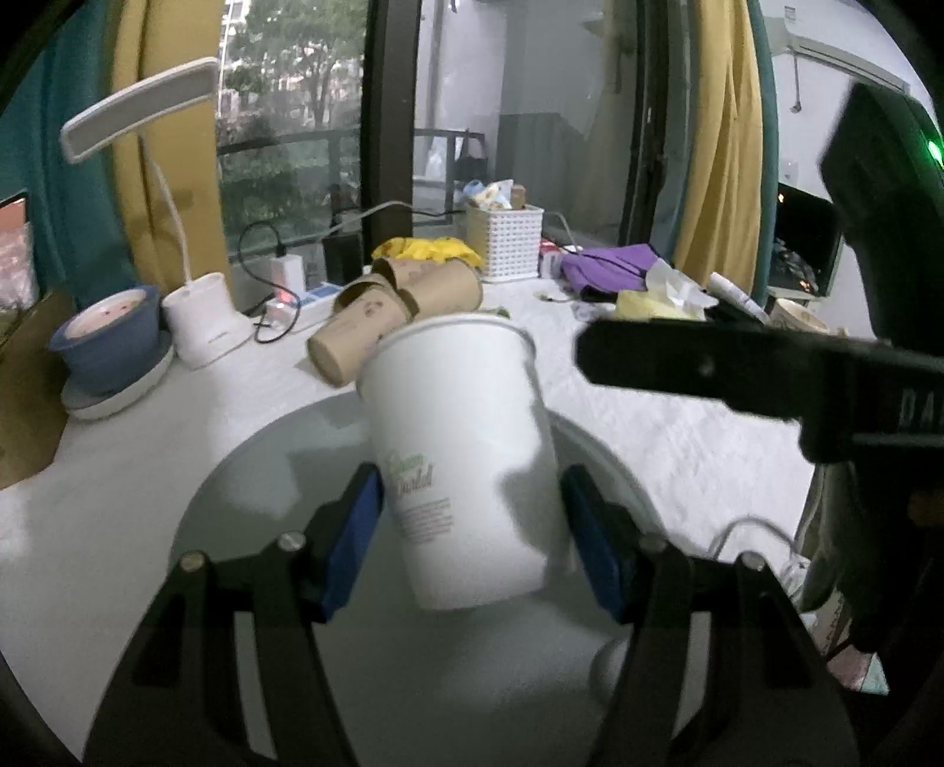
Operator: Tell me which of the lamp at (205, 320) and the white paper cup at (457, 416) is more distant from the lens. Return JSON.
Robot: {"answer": "lamp"}
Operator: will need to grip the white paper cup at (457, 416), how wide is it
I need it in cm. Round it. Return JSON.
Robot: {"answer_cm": 5}
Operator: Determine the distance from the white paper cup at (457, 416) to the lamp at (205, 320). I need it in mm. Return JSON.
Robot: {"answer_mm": 436}
